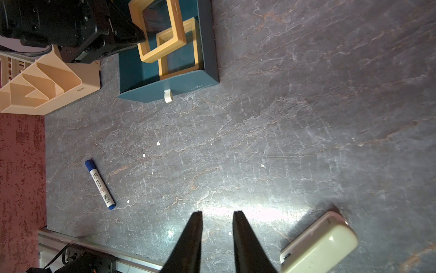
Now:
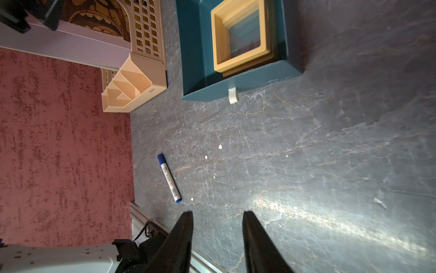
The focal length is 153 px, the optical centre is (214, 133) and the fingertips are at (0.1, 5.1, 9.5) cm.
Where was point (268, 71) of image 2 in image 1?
[194, 78]
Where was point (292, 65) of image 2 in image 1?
[209, 74]
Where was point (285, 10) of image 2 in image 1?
[202, 36]
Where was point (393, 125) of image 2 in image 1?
[266, 117]
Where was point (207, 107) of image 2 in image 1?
[145, 108]
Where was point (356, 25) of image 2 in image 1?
[246, 55]
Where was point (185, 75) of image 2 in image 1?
[123, 76]
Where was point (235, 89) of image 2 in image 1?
[170, 91]
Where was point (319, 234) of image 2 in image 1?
[233, 199]
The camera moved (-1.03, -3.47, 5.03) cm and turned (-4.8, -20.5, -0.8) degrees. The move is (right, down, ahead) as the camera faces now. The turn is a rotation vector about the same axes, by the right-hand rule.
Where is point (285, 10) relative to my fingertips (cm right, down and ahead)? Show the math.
Match in image 1: (202, 36)
Lens distortion: small
With the camera's turn undone = (202, 36) rotated by (4.8, 20.5, 0.8) degrees = (261, 13)
Parallax in x = 261 − 285 = -24 px
Pixels from centre = 261 − 214 = 47 px
Depth = (focal length × move right − pixels from centre × move ahead) / parallax = (153 × (-1.03) − 47 × 5.03) / (-24) = (-157.59 − 236.41) / (-24) = -394 / (-24) = 16.4 cm
Right of the camera ≈ 7.6 cm
Down from the camera ≈ -12.4 cm
Offset = (right, down, depth) − fingertips = (7.6, -12.4, 16.4) − (0.1, 5.1, 9.5) = (7.5, -17.5, 6.9) cm
Is that point where the fingertips would close? no
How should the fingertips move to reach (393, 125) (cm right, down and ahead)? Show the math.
Match in image 1: (266, 117)
Lens distortion: small
With the camera's turn undone = (266, 117) rotated by (4.8, 20.5, 0.8) degrees = (341, 100)
Parallax in x = 341 − 393 = -52 px
Pixels from centre = 341 − 214 = 127 px
Depth = (focal length × move right − pixels from centre × move ahead) / parallax = (153 × (-1.03) − 127 × 5.03) / (-52) = (-157.59 − 638.81) / (-52) = -796.4 / (-52) = 15.3 cm
Right of the camera = (x − centre x) × depth / focal length = (393 − 214) × 15.3 / 153 = 17.9 cm
Down from the camera = (y − centre y) × depth / focal length = (125 − 133) × 15.3 / 153 = -0.8 cm
Offset = (right, down, depth) − fingertips = (17.9, -0.8, 15.3) − (0.1, 5.1, 9.5) = (17.8, -5.9, 5.8) cm
Is that point where the fingertips would close? no
